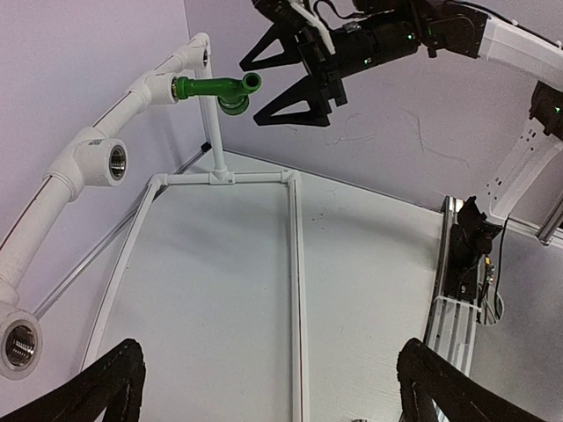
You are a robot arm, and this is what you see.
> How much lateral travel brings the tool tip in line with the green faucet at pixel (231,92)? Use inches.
That's 1.9 in left.
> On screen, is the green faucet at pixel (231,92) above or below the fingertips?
The green faucet at pixel (231,92) appears above the fingertips in the frame.
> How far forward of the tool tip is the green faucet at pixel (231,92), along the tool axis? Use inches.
10.6 in along the approach axis.
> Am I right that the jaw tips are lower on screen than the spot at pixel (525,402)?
No.
